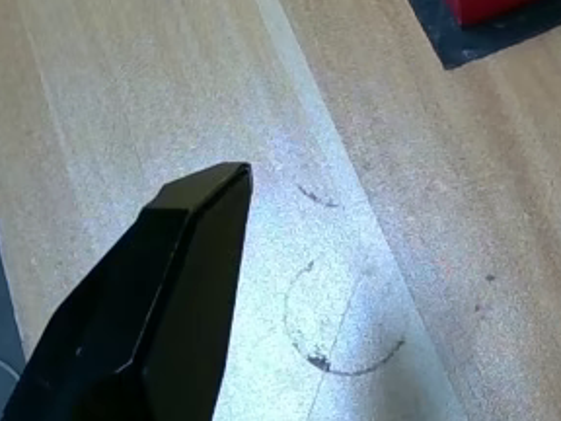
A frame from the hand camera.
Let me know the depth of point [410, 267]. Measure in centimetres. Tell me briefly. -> Somewhere near 18.1 cm.
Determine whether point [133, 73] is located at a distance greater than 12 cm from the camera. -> yep
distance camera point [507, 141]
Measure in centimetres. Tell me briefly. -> It's 18.5 cm away.
